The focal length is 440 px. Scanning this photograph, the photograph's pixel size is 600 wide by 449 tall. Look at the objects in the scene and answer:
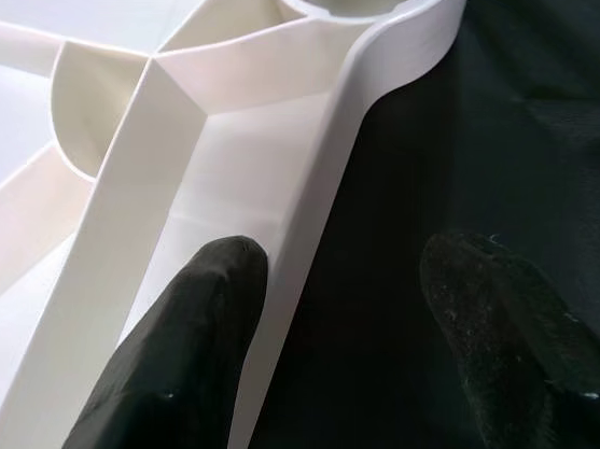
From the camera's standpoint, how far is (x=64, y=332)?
126 millimetres

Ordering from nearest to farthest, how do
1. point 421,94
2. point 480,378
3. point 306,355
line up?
point 480,378 < point 306,355 < point 421,94

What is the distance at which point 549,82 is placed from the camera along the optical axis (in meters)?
0.12

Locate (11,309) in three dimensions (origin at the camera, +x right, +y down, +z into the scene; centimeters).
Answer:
(-9.5, 2.8, 14.6)

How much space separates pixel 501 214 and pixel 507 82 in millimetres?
41

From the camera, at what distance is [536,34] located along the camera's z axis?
0.13 meters

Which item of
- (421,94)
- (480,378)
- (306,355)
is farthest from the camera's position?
(421,94)

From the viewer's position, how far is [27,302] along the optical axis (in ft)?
0.48

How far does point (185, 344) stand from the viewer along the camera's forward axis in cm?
6.1

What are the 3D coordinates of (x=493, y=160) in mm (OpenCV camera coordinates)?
(55, -18, 123)

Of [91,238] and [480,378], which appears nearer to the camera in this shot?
[480,378]

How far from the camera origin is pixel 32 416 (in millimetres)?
118

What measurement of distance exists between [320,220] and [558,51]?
0.276ft

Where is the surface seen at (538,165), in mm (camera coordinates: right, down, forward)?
(65, -16, 119)

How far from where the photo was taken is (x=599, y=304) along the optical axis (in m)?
0.11

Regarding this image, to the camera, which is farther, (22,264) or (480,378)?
(22,264)

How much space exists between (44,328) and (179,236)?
0.153ft

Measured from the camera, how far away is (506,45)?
129mm

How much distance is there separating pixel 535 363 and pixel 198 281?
2.06 inches

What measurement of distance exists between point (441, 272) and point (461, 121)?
59 mm

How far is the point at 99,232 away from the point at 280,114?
60 millimetres

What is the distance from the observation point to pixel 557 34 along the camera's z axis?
4.91 inches

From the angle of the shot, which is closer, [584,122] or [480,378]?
[480,378]
